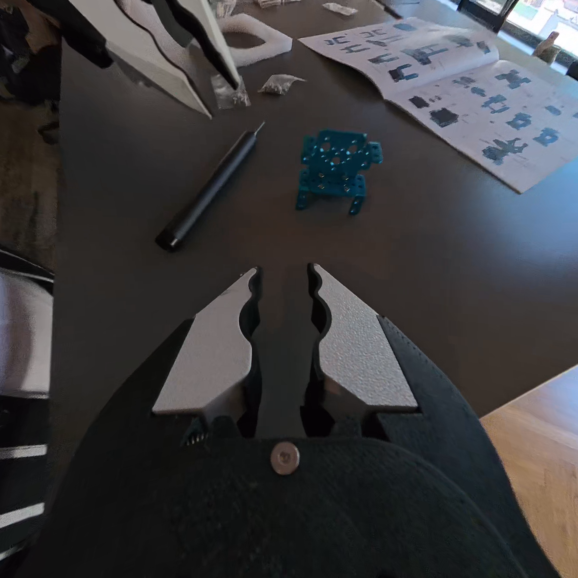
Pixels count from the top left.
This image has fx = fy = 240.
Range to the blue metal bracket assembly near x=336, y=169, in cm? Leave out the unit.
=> 21
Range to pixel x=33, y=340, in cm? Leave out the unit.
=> 16
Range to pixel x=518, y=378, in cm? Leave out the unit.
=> 17
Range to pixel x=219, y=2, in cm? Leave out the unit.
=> 40
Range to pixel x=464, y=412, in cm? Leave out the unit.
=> 6
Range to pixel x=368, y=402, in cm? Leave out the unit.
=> 6
